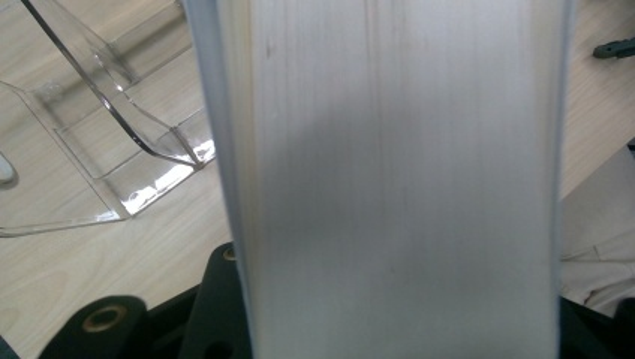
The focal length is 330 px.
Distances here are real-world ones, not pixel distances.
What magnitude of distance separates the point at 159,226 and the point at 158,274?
0.144ft

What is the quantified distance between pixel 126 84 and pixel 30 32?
0.302 ft

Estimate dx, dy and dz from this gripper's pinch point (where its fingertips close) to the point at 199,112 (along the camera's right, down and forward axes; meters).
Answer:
(-0.121, -0.071, 0.194)

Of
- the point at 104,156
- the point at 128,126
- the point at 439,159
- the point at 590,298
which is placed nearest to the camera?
the point at 439,159

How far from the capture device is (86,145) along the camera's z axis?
29.4cm

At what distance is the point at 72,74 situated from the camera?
294mm

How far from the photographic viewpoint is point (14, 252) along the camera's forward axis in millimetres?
284

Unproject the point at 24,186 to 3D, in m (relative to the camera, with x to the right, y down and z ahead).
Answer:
(-0.261, 0.006, 0.287)

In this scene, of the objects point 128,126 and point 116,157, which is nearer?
point 128,126

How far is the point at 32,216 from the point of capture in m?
0.286

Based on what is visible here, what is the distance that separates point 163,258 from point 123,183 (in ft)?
0.257

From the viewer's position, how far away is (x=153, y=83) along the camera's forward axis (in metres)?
0.303

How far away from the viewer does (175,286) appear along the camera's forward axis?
29.9 cm

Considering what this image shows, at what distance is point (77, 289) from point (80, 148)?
0.127 meters

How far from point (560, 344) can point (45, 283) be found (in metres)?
0.371

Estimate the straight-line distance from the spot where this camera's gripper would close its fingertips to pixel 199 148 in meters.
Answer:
0.230

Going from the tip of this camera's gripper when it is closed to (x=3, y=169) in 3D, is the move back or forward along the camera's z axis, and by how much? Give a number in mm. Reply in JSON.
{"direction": "forward", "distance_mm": 80}

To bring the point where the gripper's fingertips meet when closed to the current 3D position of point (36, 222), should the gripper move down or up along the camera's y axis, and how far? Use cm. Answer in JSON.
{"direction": "down", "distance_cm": 3.0}

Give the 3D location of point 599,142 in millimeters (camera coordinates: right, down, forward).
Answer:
(310, -41, 355)

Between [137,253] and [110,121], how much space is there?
124mm

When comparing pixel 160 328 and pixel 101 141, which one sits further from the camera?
pixel 101 141

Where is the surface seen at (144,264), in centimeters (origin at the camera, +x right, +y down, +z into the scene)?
(-15.9, 7.8, 29.7)

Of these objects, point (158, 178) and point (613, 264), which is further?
point (613, 264)

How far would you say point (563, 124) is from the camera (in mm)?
348

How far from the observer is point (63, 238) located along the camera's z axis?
0.948 ft

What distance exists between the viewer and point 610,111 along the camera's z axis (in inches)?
14.10

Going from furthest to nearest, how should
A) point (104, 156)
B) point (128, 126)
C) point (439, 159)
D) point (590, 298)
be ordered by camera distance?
point (590, 298) > point (104, 156) > point (128, 126) > point (439, 159)
